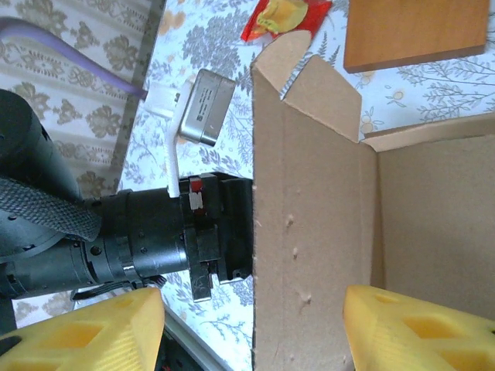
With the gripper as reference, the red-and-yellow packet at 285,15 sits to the right.
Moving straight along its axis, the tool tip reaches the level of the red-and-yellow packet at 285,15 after 328 mm.
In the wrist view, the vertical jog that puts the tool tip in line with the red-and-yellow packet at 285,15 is 103 mm up.
